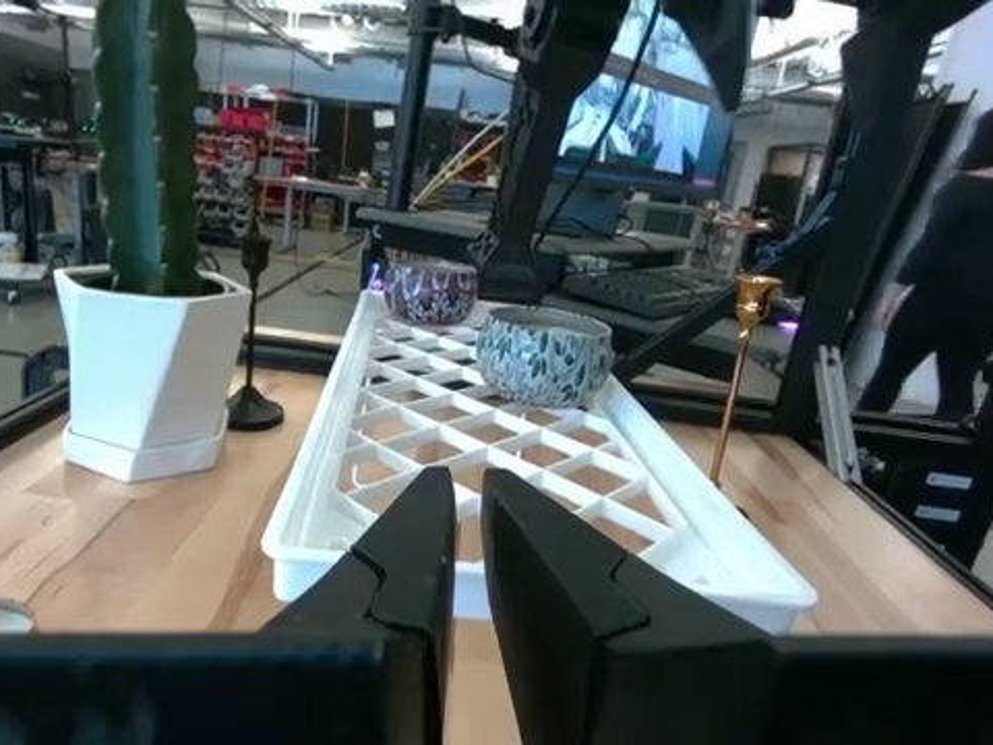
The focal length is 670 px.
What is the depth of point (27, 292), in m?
3.605
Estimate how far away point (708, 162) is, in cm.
134.4
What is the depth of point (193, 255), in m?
0.506
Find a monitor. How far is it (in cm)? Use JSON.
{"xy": [19, 69], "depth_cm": 329.3}
